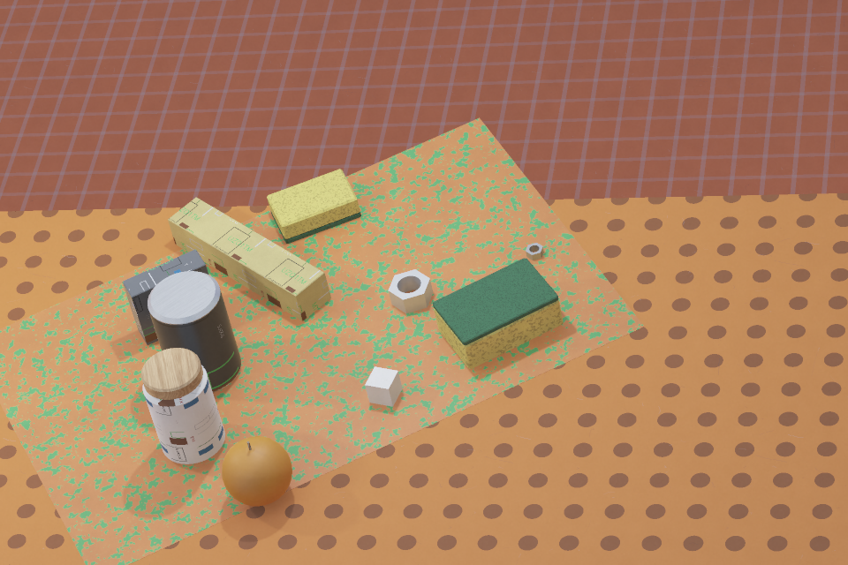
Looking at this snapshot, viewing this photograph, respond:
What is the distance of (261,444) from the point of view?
3.014m

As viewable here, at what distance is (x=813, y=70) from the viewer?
4.526 m

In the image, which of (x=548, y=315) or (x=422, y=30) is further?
(x=422, y=30)

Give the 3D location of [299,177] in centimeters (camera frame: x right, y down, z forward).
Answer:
(-18.1, -15.2, 454.6)

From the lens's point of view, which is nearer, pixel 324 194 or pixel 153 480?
pixel 153 480

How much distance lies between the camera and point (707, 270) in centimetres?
316.9

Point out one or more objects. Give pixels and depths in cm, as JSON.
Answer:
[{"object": "jar", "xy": [182, 406], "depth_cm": 303.3}, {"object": "can", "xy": [196, 323], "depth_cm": 309.1}]

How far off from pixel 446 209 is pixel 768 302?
377 mm

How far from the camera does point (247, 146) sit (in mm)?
4616

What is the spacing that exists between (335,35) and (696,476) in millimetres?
1917

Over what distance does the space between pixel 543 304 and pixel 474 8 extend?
1.697 m

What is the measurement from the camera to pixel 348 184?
10.864ft

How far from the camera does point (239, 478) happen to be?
9.846 feet

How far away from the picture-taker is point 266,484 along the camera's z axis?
300.0 cm

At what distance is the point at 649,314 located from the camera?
3138 mm

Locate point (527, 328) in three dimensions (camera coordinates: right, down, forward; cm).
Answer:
(10.4, 4.6, 312.6)

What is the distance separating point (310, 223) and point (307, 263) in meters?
0.086

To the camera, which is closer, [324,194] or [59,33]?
[324,194]
